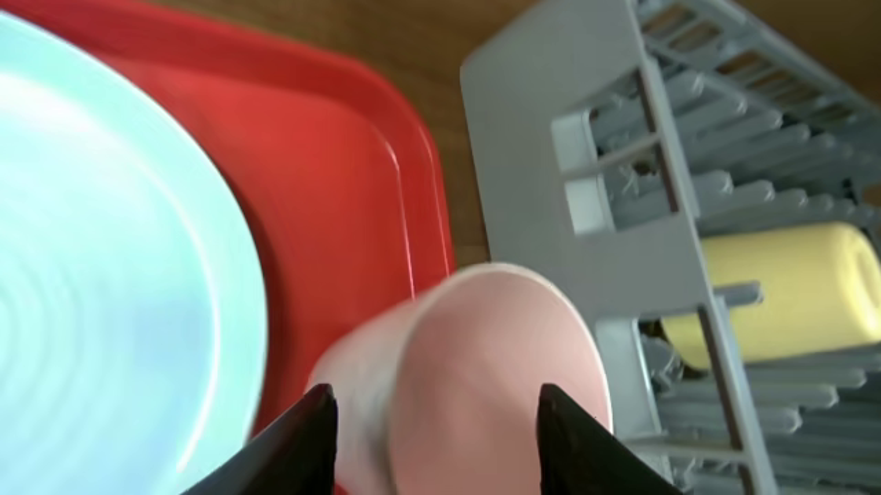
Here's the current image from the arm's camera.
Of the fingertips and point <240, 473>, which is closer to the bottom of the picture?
Point <240, 473>
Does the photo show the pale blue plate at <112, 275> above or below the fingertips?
Above
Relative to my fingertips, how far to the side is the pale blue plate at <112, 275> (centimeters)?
10.2 centimeters left
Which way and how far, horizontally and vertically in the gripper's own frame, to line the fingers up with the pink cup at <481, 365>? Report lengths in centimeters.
1.4 centimeters right / 2.6 centimeters down
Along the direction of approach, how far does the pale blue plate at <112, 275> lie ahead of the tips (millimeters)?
Around 49 millimeters
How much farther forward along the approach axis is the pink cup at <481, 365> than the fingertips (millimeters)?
Around 43 millimeters
